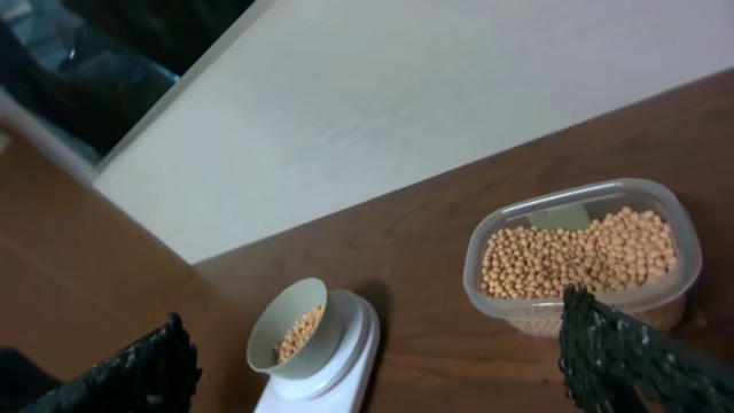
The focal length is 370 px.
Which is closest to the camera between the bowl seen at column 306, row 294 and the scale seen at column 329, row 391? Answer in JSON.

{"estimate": "scale"}

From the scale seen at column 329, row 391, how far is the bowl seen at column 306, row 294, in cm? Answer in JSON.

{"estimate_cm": 12.1}

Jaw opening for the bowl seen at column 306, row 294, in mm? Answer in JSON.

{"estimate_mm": 112}

